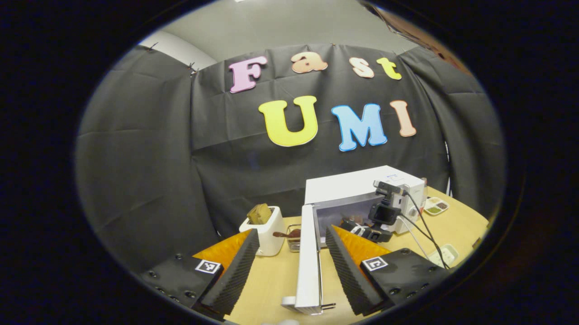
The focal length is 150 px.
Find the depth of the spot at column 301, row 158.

83.2 centimeters

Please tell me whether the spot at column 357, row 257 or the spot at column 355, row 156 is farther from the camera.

the spot at column 355, row 156

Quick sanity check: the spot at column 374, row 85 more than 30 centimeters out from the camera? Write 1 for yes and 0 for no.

1

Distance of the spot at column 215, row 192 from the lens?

82.6 centimeters

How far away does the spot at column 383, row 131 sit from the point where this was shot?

80.6 centimeters

